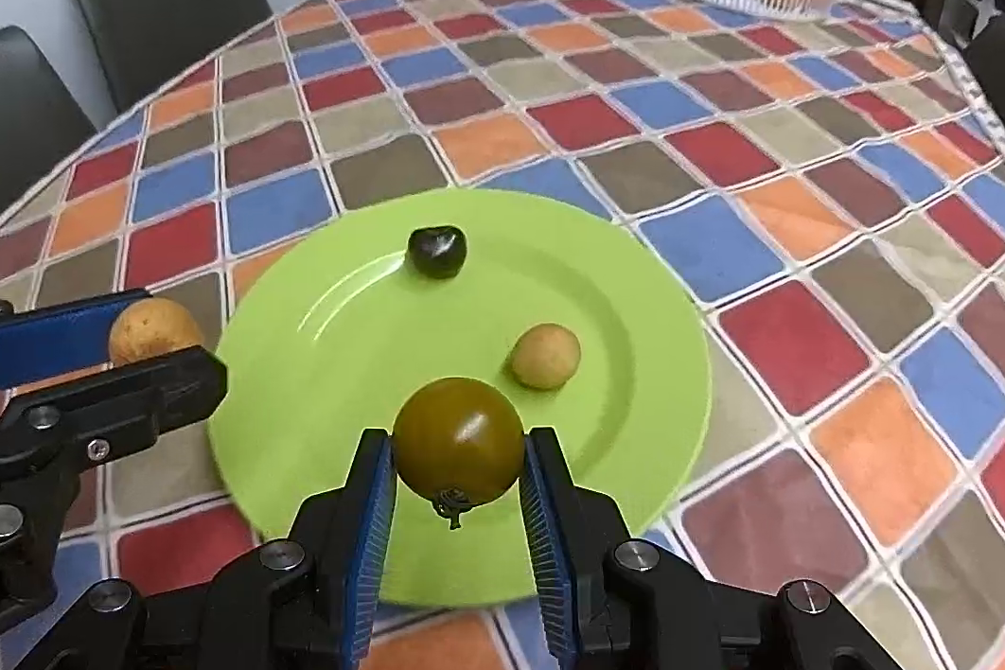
Looking through the camera, how would the small dark fruit near (437, 250) have to move, left/right, up/down and forward/back, to end up at the small tan fruit near (544, 356)?
=> Right by 1.8 inches / down by 1.8 inches / back by 2.0 inches.
To get to the small tan fruit near (544, 356), which way along the depth axis does the olive-green round fruit near (459, 441) move, closer to the camera or farther from it?
=> Farther.
To get to the small dark fruit near (437, 250), does the olive-green round fruit near (459, 441) need to travel up or down in the frame?
=> Up.
If the fingers spread to 2 inches, is the small tan fruit near (544, 356) narrow enough for them? Yes or no?
=> Yes.
